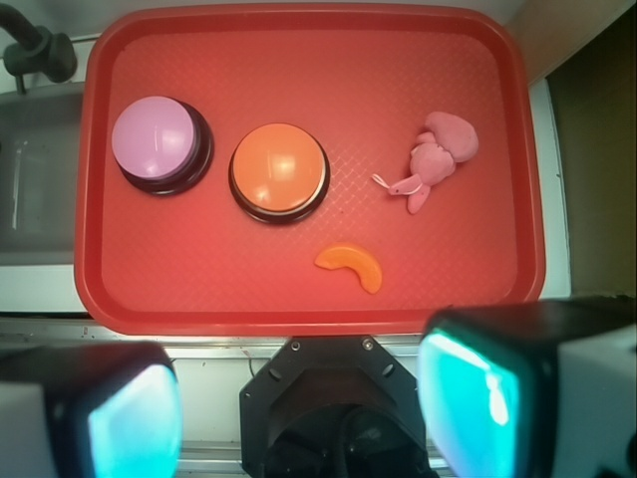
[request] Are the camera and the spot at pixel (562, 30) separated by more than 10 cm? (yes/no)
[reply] yes
